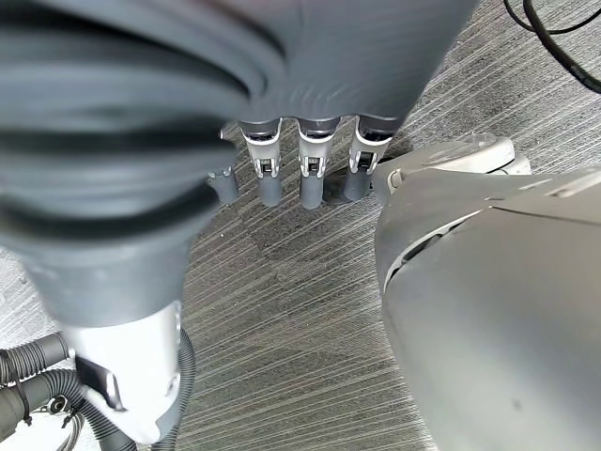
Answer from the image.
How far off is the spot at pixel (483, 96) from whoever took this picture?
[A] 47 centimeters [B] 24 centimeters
[A]
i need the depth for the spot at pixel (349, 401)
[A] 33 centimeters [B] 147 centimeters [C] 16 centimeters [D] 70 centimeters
[D]
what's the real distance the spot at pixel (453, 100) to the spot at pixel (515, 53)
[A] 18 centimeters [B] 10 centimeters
[B]
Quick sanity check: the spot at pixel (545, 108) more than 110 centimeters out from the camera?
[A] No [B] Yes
[A]
